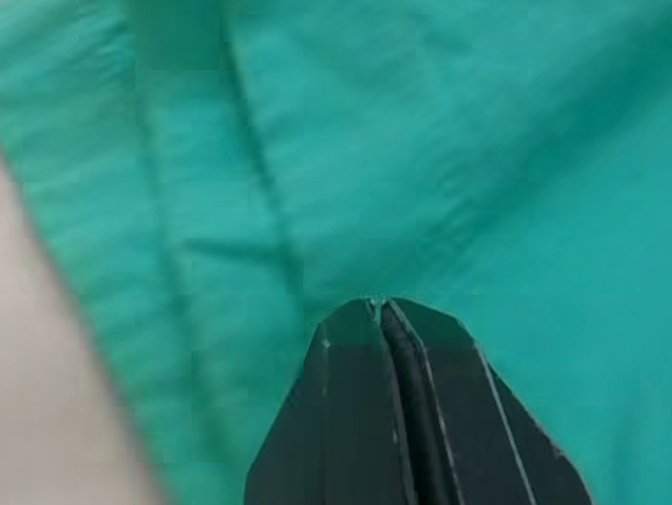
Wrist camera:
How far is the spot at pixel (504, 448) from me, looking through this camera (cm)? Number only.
6.5

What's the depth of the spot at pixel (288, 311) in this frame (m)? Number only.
0.107

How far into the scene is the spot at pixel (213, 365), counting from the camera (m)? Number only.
0.106

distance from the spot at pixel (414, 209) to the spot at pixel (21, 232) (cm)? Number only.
8.3

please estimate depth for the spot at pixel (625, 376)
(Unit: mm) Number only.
99

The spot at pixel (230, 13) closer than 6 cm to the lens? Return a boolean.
false

